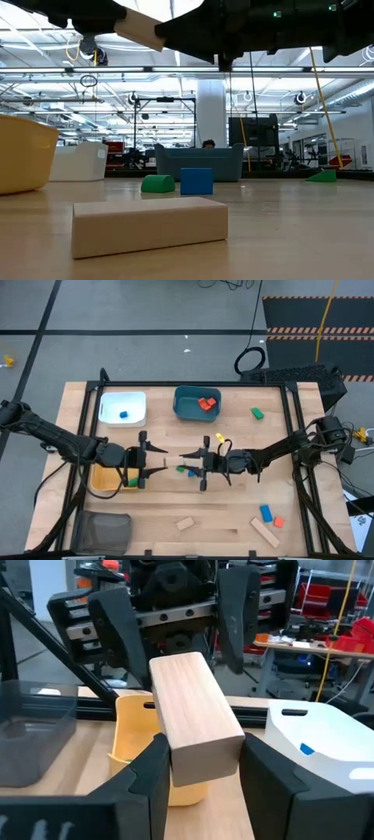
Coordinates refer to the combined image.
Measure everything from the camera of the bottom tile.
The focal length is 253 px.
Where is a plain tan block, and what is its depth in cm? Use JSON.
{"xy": [194, 716], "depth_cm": 10.4}
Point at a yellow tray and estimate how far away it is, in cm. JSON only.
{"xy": [132, 735], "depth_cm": 45.5}
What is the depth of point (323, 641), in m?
2.437
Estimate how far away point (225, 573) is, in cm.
16.9
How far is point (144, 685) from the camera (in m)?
0.141
